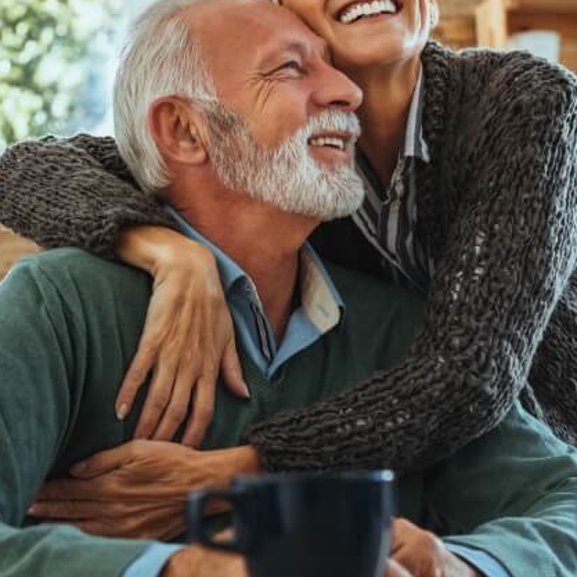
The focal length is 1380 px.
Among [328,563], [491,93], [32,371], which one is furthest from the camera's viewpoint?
[491,93]

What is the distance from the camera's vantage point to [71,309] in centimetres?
140

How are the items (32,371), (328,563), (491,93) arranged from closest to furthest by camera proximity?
(328,563), (32,371), (491,93)

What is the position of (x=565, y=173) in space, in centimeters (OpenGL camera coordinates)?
(30, 12, -150)

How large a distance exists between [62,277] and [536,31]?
107 inches

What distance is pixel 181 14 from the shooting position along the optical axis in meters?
1.63

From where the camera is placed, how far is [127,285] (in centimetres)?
146

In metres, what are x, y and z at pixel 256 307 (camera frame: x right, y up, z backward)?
(-0.04, -0.02, -1.53)

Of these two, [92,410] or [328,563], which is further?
[92,410]

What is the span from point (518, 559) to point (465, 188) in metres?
0.55

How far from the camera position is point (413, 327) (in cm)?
161

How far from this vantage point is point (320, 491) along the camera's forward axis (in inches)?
28.0

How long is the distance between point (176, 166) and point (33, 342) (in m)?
0.37

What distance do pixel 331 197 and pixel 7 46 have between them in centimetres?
241

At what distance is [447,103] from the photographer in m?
1.65

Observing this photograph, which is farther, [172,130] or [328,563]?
[172,130]

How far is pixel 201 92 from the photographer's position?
1623mm

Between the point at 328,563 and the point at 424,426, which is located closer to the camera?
the point at 328,563

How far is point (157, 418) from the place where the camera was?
139 cm

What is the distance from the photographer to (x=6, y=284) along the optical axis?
1.42 meters

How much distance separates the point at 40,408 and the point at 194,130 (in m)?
0.45

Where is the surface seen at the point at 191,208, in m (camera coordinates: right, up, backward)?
(-0.12, 0.10, -1.65)

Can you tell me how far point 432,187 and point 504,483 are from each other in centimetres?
37
